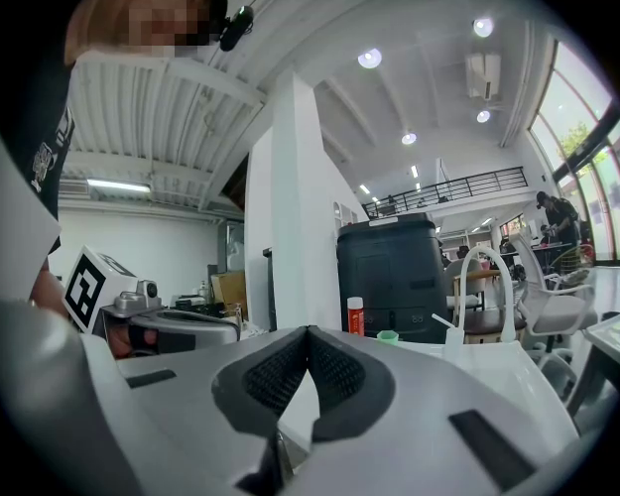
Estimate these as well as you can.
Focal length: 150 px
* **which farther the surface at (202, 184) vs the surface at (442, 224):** surface at (442, 224)
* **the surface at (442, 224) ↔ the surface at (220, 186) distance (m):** 7.0
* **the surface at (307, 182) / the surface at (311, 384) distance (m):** 0.7
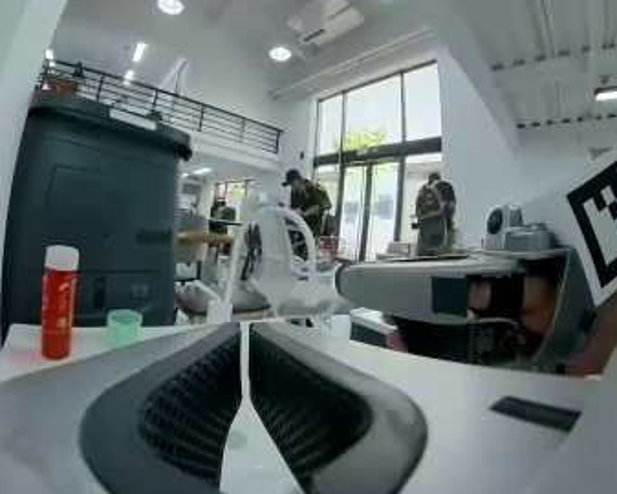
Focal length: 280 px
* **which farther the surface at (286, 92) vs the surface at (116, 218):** surface at (286, 92)
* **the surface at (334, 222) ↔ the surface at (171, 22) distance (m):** 6.0
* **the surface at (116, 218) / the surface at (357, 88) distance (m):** 6.9
